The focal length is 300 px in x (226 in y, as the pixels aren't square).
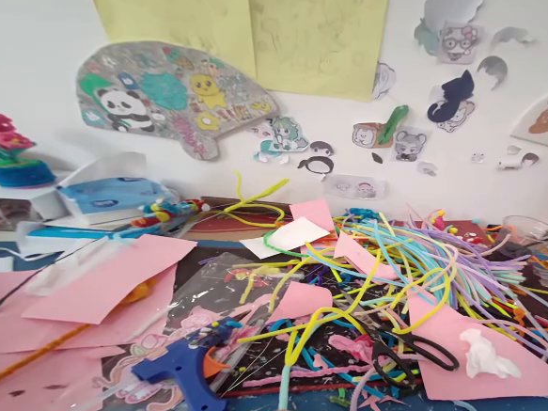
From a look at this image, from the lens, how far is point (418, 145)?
1.918 ft

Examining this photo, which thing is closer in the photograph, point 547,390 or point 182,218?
point 547,390

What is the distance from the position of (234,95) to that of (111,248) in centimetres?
38.5

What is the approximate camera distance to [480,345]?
25.0 centimetres

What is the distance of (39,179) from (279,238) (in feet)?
1.399

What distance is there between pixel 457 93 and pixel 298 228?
43.3 centimetres

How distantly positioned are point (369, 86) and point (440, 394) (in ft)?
2.029

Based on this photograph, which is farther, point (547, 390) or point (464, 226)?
point (464, 226)

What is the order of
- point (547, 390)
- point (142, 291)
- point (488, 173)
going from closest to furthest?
point (547, 390), point (142, 291), point (488, 173)

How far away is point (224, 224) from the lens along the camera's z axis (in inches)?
26.19

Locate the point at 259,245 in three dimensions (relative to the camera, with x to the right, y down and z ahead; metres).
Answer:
(-0.025, 0.092, 0.544)

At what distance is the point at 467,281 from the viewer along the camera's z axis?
1.243 feet

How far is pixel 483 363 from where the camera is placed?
236mm

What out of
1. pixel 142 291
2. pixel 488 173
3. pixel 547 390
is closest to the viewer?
pixel 547 390

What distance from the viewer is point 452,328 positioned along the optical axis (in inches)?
12.11

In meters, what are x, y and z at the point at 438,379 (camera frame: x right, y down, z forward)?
(0.166, 0.245, 0.246)

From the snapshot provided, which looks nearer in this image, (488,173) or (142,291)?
(142,291)

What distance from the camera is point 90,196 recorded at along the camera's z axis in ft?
2.107

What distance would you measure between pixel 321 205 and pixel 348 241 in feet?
0.507

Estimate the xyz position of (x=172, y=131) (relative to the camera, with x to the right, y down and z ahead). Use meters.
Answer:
(-0.168, -0.168, 0.679)

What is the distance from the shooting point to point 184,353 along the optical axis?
0.314 meters

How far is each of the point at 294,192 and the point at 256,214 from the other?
0.110m

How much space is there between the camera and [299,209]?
62.1cm
